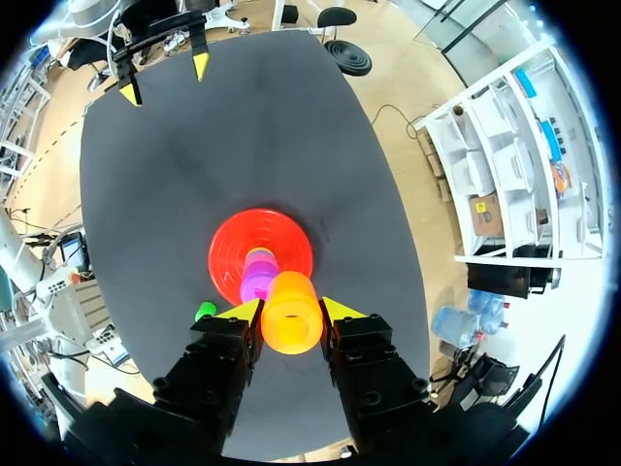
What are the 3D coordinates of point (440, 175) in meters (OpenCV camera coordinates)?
(1.012, -0.371, 1.189)

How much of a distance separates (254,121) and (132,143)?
0.271 metres

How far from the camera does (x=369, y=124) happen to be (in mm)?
383

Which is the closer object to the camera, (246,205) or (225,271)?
(225,271)

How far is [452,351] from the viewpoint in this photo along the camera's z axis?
1101 millimetres

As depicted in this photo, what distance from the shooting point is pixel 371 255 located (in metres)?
0.366

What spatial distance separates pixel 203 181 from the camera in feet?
1.064

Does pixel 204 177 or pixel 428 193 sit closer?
pixel 204 177

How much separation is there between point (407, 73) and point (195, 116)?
1937 millimetres

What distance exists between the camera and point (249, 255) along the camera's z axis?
29.0cm

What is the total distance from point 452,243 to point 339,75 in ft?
4.836

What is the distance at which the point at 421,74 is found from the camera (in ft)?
4.324

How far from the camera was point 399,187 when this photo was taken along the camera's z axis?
1194mm

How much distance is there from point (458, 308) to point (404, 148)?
1398 millimetres

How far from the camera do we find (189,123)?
32.3cm

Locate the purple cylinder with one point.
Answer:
(253, 288)

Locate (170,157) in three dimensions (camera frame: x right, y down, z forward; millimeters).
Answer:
(-241, -130, 315)

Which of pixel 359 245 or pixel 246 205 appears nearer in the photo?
pixel 246 205
